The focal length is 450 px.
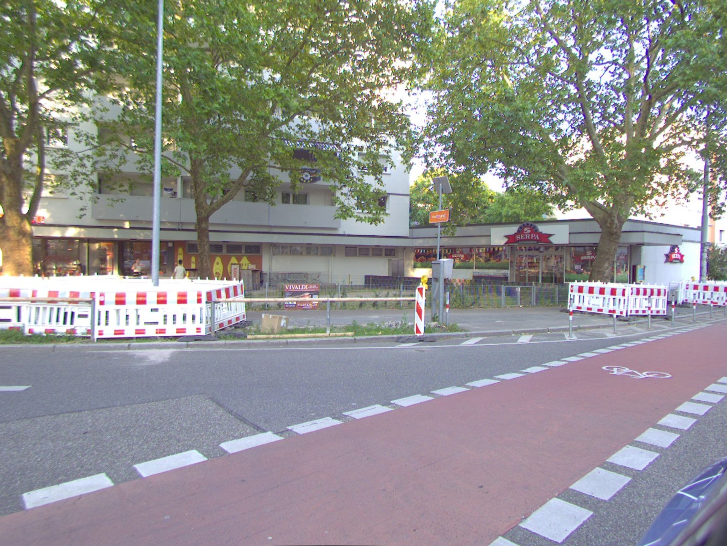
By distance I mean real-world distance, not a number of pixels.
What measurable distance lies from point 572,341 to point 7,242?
17.3 m

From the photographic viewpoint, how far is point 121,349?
797 cm

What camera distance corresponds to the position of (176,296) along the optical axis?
8999mm

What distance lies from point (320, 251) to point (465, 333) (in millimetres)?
20559

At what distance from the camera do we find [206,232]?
22.4m

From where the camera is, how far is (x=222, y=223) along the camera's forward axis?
28.0 metres

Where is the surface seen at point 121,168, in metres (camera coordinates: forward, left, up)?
(25.47, 14.25, 5.92)

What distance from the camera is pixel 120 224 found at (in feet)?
84.9

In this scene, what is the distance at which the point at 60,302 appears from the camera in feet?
28.5

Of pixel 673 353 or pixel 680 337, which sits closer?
pixel 673 353

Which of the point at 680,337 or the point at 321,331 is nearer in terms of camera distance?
the point at 321,331

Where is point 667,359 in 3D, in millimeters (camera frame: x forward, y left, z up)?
(8210, -5216, -1430)

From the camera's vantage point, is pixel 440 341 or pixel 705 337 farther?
pixel 705 337

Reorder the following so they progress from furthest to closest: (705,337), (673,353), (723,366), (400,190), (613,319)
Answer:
(400,190) > (613,319) > (705,337) > (673,353) > (723,366)

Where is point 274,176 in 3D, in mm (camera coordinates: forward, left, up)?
(24866, 5018, 5203)

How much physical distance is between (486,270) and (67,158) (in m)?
26.3

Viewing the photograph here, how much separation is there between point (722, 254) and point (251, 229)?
141 ft

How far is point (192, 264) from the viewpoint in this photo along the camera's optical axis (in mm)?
27403

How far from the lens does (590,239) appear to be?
2489 centimetres

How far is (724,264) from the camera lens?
44384 mm

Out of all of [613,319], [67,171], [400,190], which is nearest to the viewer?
[613,319]

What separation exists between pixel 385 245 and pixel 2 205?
74.2ft

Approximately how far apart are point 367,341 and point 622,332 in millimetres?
6993
